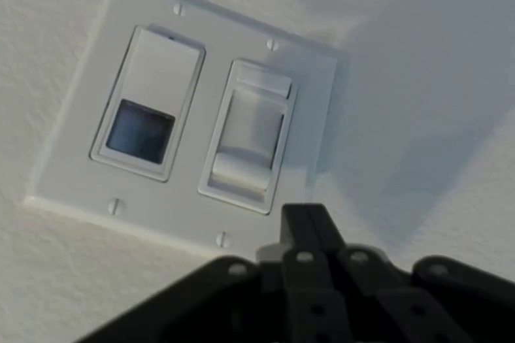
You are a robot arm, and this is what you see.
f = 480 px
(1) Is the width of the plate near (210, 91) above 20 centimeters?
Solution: no
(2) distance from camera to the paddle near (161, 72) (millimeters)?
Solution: Close to 212 millimeters.
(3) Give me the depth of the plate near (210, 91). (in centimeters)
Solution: The depth is 21.5 centimeters.
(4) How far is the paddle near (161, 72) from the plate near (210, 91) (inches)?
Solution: Somewhere around 0.9 inches.
